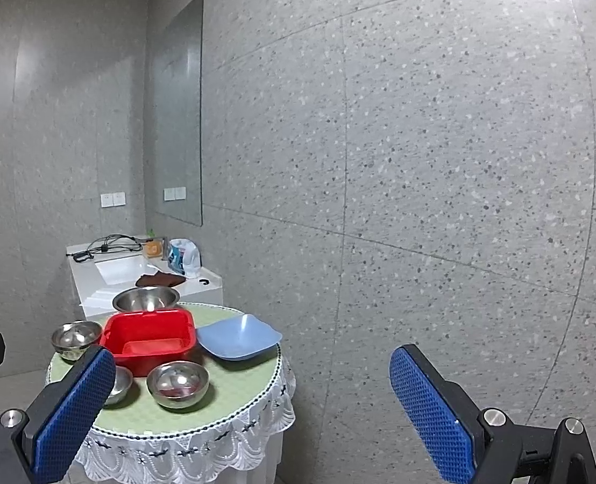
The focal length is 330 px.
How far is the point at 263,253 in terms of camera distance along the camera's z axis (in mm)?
1123

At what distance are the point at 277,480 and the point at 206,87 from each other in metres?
1.797

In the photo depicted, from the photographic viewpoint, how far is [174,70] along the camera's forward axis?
151.0 centimetres

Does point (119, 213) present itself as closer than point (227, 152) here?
No

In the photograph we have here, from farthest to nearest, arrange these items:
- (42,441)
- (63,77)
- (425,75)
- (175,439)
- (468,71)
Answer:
1. (63,77)
2. (425,75)
3. (468,71)
4. (175,439)
5. (42,441)

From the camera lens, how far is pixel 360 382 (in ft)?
2.807

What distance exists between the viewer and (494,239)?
1.821 feet

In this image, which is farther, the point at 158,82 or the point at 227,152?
the point at 158,82

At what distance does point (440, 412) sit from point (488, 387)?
0.663 m

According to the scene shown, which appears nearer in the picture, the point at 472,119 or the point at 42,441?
the point at 42,441

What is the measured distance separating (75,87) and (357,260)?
2013mm

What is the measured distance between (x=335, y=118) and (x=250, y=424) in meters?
0.731

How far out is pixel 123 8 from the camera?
1.650 meters

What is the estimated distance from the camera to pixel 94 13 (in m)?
1.523

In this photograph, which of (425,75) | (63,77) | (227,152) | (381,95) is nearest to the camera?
(425,75)

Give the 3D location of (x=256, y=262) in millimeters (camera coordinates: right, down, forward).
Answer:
(-147, 73, 1163)

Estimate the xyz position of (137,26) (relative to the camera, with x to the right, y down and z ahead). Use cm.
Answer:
(-105.2, -154.4, 175.8)

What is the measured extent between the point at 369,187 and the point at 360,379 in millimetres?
518

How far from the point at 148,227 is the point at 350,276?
5.647 feet

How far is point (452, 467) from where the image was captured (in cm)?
7.2

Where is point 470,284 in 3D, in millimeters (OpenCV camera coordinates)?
(353, 82, 602)

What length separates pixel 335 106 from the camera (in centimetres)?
79.8

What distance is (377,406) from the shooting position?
2.665 feet
